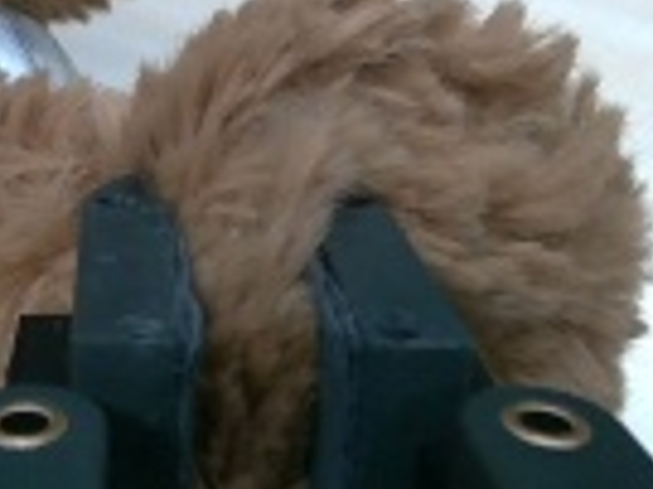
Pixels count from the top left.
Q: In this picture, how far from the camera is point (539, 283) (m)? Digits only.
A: 0.117
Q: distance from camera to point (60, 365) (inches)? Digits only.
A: 3.4
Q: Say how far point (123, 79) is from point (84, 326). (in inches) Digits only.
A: 8.0
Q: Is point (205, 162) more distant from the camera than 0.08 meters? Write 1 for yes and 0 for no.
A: 1
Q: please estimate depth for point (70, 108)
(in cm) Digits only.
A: 12.9
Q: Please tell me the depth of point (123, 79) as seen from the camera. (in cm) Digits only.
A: 27.4
